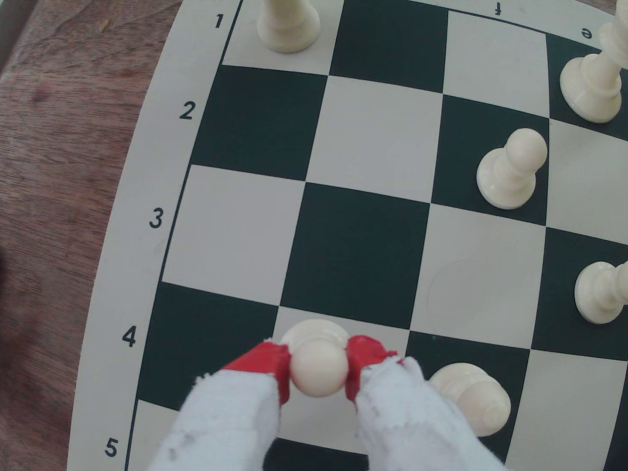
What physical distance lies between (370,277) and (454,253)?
2.5 centimetres

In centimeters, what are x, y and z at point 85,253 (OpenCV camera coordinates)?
(-7.4, 0.6, 16.2)

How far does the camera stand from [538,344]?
143 millimetres

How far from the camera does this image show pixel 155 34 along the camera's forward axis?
18.0 cm

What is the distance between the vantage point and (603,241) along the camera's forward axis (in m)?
0.147

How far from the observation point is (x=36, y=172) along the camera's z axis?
172mm

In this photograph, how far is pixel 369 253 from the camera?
15.3 cm

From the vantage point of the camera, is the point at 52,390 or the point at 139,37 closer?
the point at 52,390

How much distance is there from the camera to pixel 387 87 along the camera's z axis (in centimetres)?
16.5

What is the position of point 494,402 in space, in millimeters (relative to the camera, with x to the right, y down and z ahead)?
(39, 36, 104)

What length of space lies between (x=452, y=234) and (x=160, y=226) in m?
0.088

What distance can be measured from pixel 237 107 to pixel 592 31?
0.138 meters

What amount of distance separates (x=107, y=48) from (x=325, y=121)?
0.092 m

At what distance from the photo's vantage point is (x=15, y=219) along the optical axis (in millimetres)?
168

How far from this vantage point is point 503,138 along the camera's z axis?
0.518ft

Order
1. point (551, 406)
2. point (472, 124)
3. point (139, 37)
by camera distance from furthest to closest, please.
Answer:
point (139, 37)
point (472, 124)
point (551, 406)

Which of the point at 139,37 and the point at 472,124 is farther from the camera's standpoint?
the point at 139,37

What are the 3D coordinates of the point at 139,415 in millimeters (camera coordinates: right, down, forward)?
(-52, 55, 148)

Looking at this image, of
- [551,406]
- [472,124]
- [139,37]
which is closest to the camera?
[551,406]

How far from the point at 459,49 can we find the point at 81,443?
0.594 ft

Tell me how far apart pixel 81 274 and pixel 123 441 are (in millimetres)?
56

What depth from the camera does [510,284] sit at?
14.8 cm
